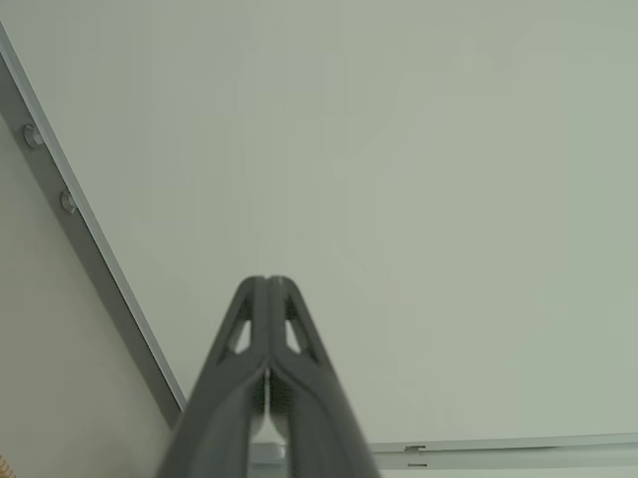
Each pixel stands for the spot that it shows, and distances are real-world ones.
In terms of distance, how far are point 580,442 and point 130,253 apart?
0.79 m

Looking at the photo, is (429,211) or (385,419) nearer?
(429,211)

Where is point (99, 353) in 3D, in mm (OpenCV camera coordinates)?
(-357, 187, 740)

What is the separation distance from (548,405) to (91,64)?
820 mm

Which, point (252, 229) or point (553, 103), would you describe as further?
point (252, 229)

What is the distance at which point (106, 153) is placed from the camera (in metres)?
0.61

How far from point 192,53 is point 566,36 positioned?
1.281ft

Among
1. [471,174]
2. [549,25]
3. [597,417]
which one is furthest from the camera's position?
[597,417]

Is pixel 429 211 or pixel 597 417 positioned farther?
pixel 597 417

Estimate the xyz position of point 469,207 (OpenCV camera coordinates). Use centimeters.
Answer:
(18.4, -3.8, 62.3)

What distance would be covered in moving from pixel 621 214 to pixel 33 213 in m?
0.76

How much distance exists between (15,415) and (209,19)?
53.9 cm

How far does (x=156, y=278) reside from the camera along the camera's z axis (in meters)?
0.71

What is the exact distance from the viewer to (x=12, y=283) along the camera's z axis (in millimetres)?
588

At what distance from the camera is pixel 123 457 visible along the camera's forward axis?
2.477ft

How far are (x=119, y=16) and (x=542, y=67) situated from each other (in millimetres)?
461

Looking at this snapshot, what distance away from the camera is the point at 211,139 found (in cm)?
60.0

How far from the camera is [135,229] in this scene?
67.1 centimetres

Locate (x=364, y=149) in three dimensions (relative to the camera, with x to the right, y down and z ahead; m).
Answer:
(0.054, -0.108, 0.597)

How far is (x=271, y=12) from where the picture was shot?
52.7cm

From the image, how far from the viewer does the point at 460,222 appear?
24.96 inches

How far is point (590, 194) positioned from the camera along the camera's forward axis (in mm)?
597

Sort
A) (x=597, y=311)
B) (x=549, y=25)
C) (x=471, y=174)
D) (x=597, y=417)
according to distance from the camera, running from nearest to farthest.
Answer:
(x=549, y=25), (x=471, y=174), (x=597, y=311), (x=597, y=417)
